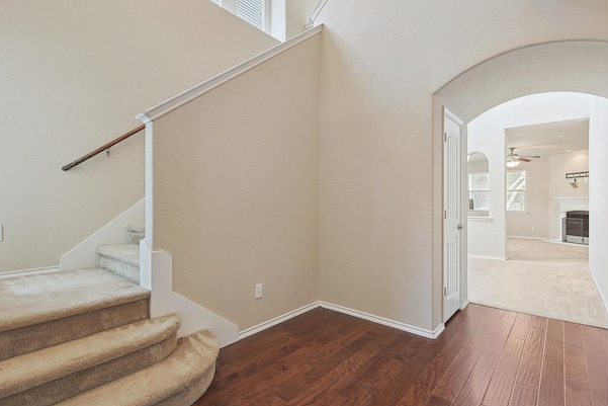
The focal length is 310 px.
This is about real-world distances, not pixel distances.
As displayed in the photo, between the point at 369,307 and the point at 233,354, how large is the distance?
1.33m

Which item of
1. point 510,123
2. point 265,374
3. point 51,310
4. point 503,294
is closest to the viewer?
point 51,310

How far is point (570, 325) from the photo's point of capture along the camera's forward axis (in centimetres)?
287

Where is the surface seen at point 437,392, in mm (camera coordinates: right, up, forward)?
(795, -1125, 1862)

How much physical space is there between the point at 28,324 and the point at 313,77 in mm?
2916

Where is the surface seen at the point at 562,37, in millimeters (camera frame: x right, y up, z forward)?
(1692, 1078, 2016)

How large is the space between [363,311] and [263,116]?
2.04 metres

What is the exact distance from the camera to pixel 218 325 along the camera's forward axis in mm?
2376

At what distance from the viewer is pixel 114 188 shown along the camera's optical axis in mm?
2981

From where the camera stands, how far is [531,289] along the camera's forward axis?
4044mm

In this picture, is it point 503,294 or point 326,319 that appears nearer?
point 326,319

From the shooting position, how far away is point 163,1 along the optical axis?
326 cm

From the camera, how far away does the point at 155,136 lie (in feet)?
6.67

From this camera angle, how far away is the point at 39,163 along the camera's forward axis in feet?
8.41

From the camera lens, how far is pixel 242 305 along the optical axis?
2562 mm

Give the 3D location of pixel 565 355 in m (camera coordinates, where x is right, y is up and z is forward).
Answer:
(1.94, -1.13, 2.31)

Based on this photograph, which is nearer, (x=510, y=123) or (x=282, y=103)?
(x=282, y=103)

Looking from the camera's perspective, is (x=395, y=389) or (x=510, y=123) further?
(x=510, y=123)

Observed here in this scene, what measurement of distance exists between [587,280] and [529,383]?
3674 millimetres

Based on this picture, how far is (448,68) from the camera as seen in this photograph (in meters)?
2.49

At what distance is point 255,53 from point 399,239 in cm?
316

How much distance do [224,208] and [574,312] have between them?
3.65 m

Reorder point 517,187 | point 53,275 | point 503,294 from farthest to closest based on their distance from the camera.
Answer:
1. point 517,187
2. point 503,294
3. point 53,275
